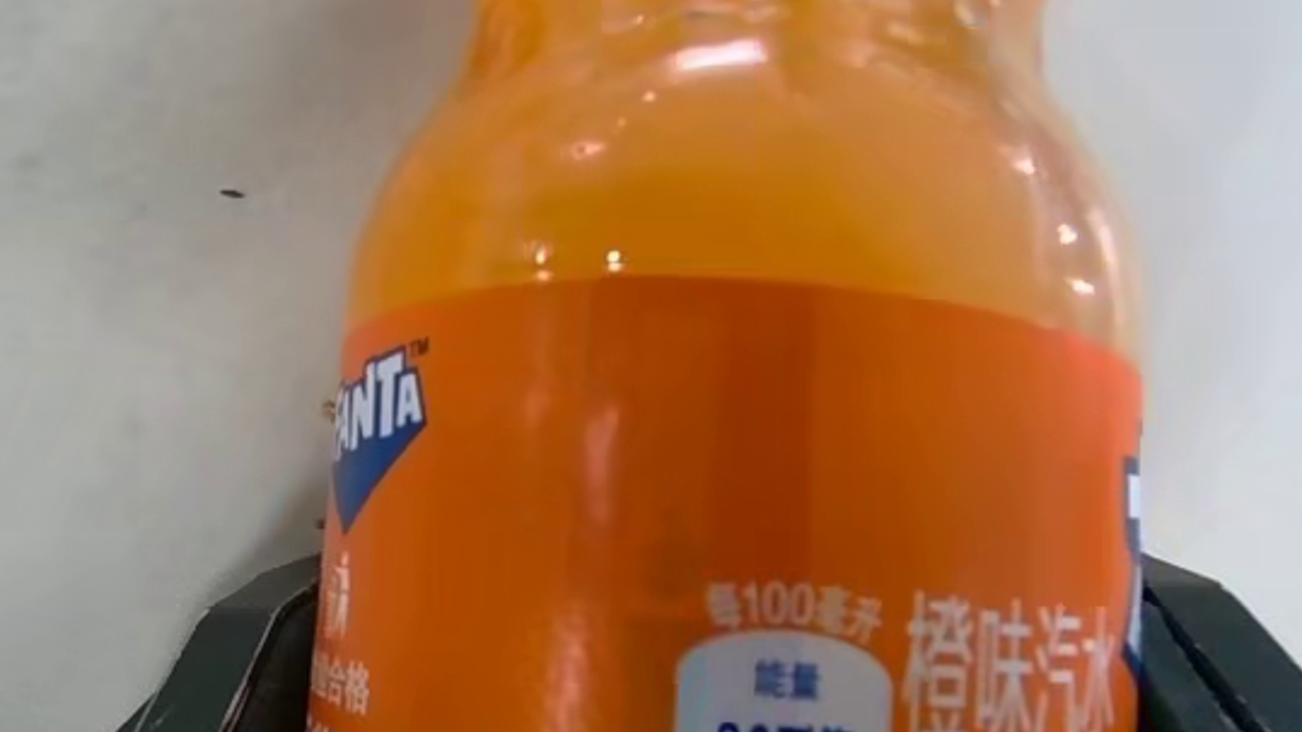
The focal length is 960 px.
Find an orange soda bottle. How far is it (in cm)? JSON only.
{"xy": [737, 566], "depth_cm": 5.7}
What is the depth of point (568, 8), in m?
0.067
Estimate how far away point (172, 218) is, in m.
0.095
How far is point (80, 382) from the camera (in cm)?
9.1
